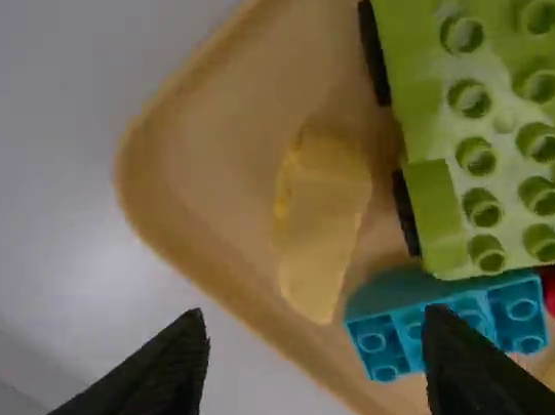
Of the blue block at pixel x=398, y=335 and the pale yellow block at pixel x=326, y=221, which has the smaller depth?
The pale yellow block is the nearer one.
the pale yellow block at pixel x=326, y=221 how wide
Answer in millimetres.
Around 26 millimeters, I'd say.
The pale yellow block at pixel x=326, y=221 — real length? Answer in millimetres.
It's 52 millimeters long.
